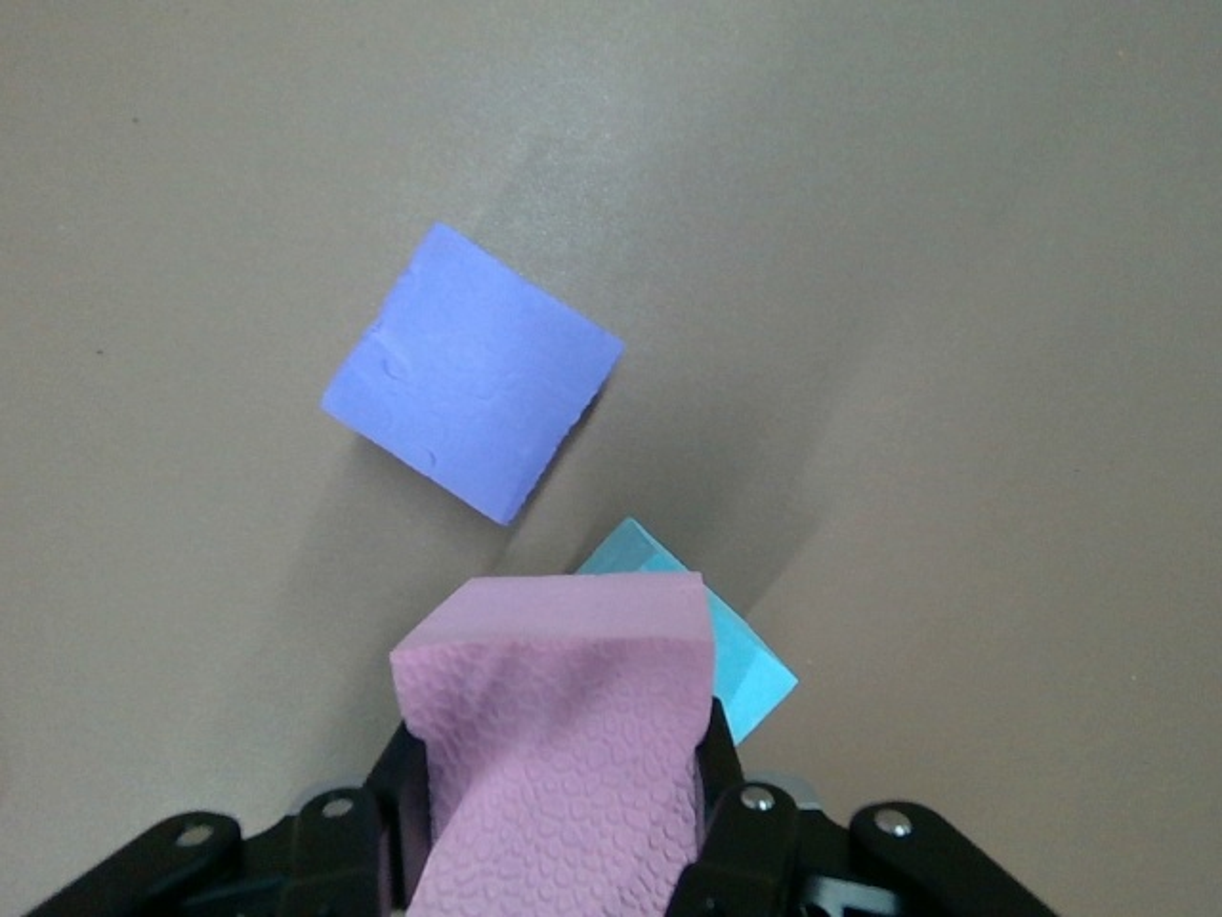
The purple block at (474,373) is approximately 6 cm in width.
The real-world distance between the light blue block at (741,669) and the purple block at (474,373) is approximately 11 cm.
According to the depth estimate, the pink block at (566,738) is 14 cm from the camera.
